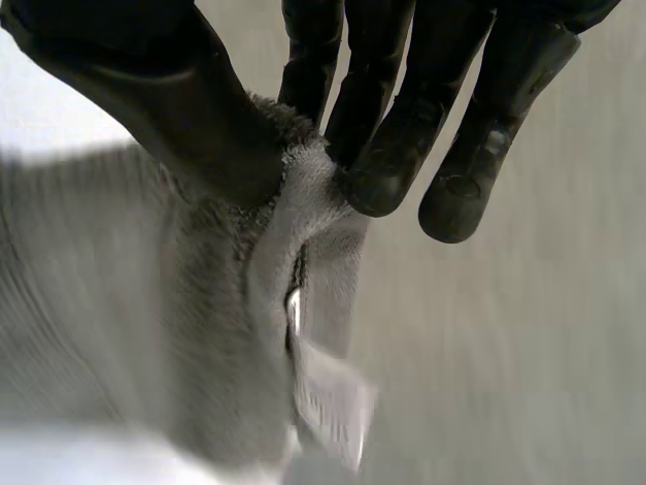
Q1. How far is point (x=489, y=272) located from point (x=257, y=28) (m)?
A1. Looks like 0.488 meters.

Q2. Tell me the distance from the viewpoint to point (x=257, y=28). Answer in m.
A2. About 0.588 meters.

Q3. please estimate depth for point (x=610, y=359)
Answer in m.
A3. 0.559 meters from the camera.

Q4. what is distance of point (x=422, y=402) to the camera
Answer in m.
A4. Point (x=422, y=402) sits about 0.634 meters away.

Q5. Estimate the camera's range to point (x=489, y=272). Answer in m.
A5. The depth is 0.576 meters.

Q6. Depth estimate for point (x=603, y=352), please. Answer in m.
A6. 0.560 meters, roughly.

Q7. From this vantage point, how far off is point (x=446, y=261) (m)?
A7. Close to 0.587 meters.

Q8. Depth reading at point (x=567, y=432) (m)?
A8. It's 0.591 meters away.

